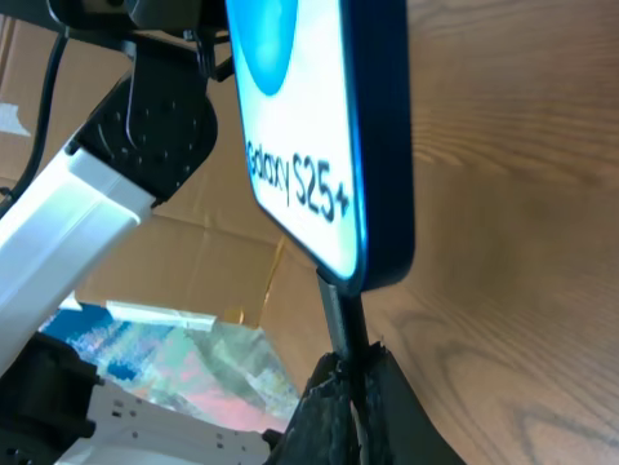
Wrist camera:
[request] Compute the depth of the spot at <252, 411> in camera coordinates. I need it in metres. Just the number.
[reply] 1.109
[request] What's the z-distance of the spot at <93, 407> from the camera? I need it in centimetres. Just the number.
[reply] 35.4
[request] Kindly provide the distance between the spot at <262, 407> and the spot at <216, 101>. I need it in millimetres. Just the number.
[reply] 771
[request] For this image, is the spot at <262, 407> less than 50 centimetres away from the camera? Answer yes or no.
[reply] No.
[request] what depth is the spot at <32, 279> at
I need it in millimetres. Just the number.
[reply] 252
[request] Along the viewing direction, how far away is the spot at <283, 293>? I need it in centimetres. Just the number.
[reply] 93.2
